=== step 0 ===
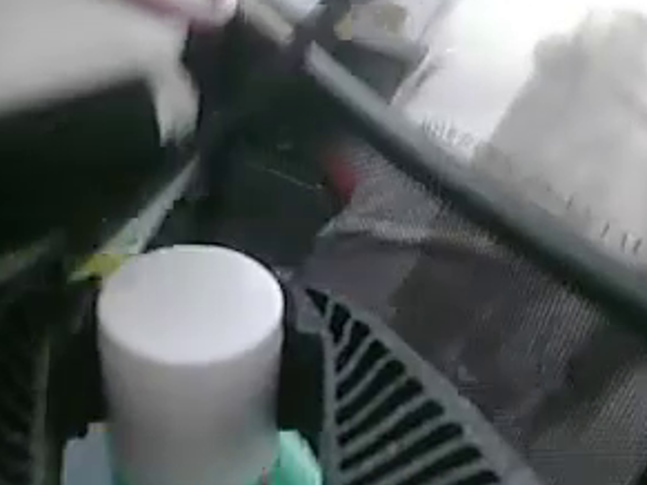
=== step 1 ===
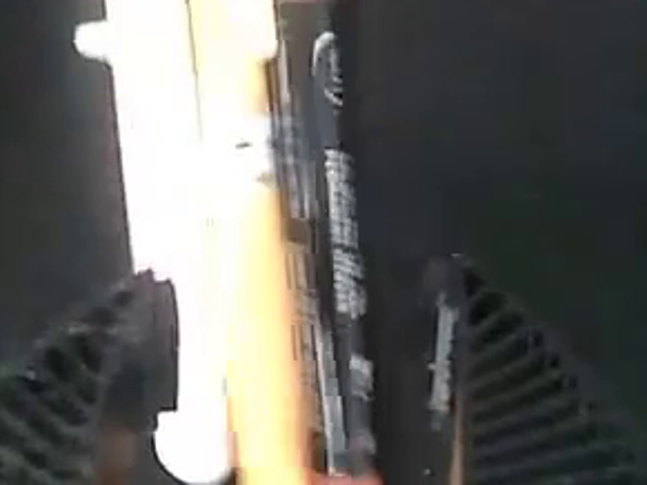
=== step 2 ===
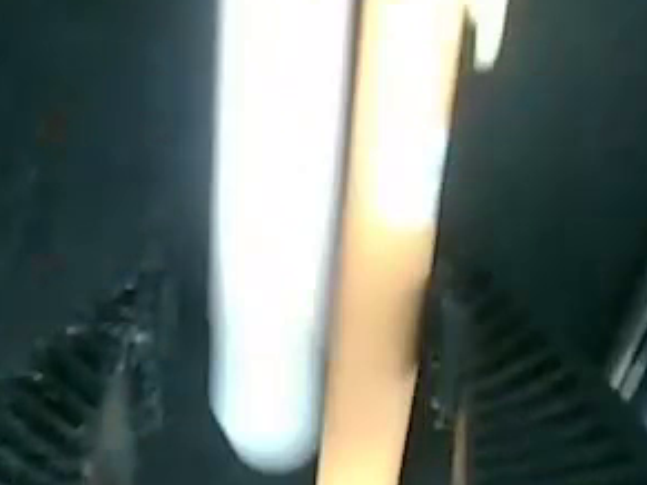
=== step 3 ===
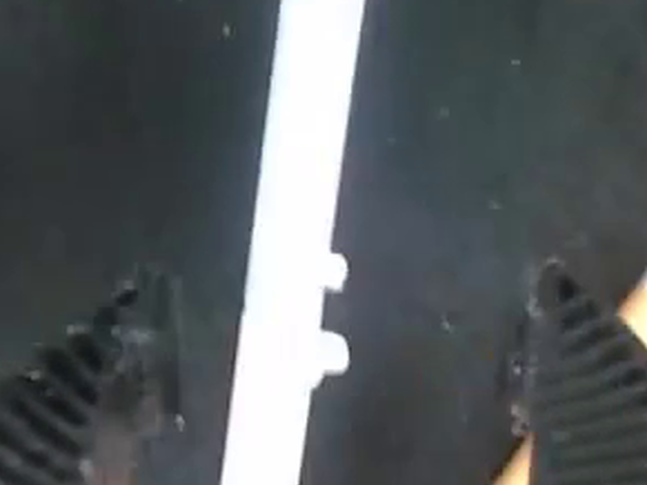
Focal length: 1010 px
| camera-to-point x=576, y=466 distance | 98 mm. |
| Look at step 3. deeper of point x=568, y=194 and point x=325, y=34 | Point x=568, y=194. |
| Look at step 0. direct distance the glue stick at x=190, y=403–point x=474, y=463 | 37 mm. |
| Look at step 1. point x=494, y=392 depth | 106 mm. |
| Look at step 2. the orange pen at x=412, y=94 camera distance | 108 mm. |
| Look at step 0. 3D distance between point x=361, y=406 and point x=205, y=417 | 24 mm. |
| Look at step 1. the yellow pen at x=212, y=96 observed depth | 144 mm. |
